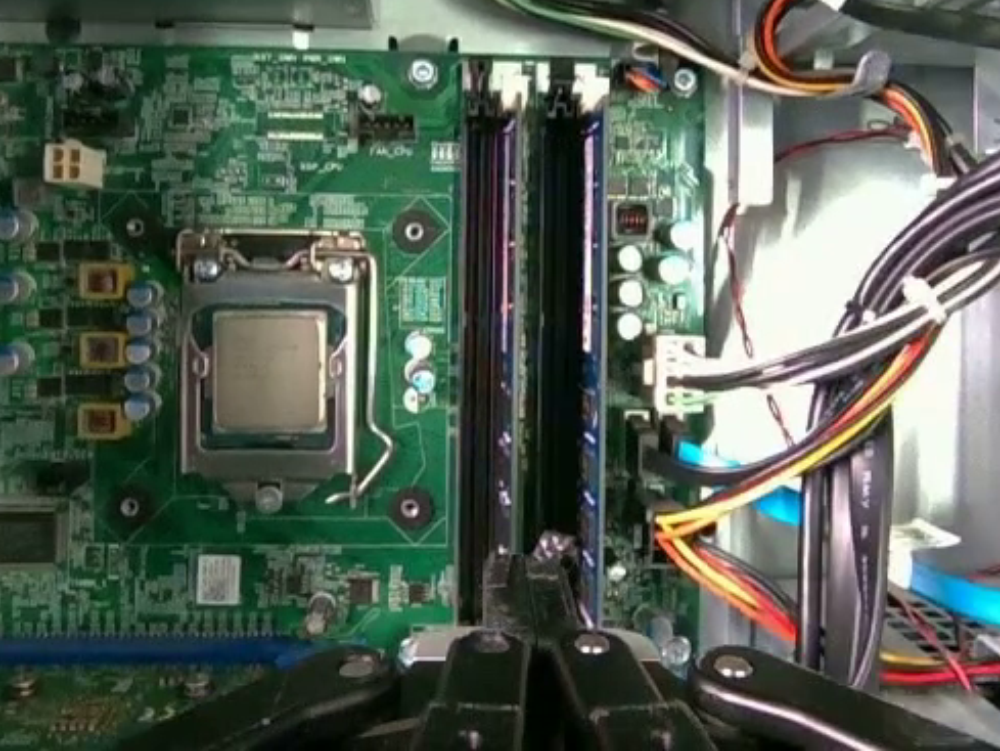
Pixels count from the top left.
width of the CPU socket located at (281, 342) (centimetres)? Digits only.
4.9
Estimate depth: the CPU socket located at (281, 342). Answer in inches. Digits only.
8.4
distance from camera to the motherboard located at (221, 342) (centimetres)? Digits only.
21.3
